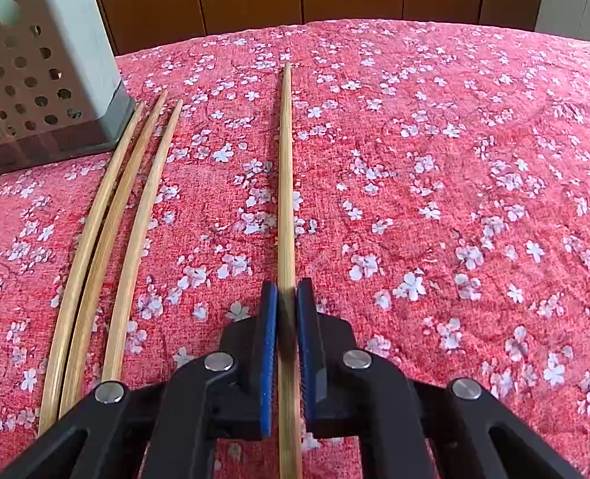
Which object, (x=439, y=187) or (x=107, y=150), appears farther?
(x=107, y=150)

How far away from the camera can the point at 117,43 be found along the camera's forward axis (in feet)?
3.60

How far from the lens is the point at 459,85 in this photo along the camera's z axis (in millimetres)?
210

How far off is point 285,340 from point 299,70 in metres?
0.19

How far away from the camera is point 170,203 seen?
6.29 inches

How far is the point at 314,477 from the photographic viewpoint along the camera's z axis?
0.09 metres

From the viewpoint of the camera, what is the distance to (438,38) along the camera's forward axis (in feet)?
0.85

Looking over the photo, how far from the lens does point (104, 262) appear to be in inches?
5.55

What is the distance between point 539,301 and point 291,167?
129 mm

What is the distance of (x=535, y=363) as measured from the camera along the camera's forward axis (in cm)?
10.5

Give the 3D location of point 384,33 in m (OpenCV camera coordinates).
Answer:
(0.079, -0.175, 0.262)

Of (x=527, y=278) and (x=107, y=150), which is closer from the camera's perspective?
(x=527, y=278)

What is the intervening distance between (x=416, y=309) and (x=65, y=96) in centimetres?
20.4

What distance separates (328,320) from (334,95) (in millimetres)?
154

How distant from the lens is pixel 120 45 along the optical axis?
1.11m

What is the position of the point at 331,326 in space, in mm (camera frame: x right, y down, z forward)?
(10, 24, 96)

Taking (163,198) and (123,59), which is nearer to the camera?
(163,198)

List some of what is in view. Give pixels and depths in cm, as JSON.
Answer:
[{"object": "grey perforated utensil holder", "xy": [12, 55], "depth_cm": 12.3}]
